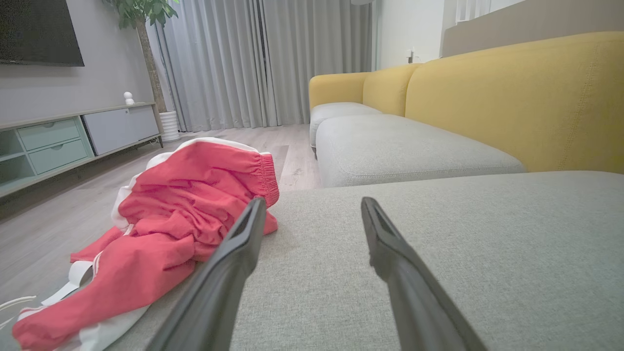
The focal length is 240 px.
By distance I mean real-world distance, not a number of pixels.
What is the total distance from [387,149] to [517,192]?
15.83 inches

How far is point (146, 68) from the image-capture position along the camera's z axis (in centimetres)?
292.7

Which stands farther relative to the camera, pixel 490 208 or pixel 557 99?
pixel 557 99

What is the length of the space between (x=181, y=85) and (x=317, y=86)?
6.970ft

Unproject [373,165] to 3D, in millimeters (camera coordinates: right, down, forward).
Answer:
(172, -59, 677)

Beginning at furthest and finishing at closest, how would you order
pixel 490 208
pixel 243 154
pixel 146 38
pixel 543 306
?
pixel 146 38 → pixel 490 208 → pixel 243 154 → pixel 543 306

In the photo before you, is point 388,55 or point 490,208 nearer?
point 490,208

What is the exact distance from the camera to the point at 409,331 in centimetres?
6.2

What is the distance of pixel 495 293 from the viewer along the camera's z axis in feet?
0.700

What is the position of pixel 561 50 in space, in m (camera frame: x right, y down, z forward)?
(0.682, -0.373, 0.609)

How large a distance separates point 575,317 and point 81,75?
10.437 feet

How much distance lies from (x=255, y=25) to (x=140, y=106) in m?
1.918

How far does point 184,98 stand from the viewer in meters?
3.507

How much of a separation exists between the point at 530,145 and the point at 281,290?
0.862 metres

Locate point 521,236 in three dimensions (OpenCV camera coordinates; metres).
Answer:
(0.251, 0.060, 0.278)

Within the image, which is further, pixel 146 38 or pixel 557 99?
pixel 146 38

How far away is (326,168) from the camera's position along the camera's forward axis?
2.973 feet

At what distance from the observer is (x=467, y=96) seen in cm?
98.1

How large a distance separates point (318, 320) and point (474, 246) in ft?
0.646

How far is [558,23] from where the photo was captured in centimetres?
85.6

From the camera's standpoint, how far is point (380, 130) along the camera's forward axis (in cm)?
99.4

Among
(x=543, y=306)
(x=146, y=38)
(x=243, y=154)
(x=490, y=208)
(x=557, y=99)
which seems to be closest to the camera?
(x=543, y=306)

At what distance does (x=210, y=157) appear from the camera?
0.953 feet
